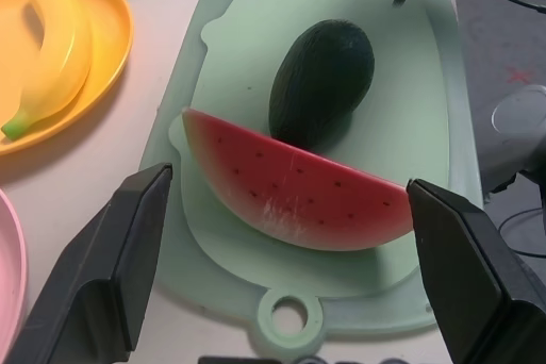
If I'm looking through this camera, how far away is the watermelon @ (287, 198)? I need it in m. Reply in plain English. The estimated depth of the watermelon @ (287, 198) from the camera is 0.21 meters.
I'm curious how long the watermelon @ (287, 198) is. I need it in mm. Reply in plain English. Lengthwise, the watermelon @ (287, 198) comes in at around 110 millimeters.
